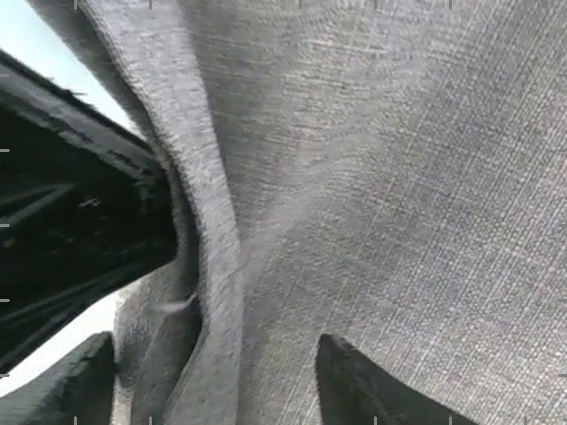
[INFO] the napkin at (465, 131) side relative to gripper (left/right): right
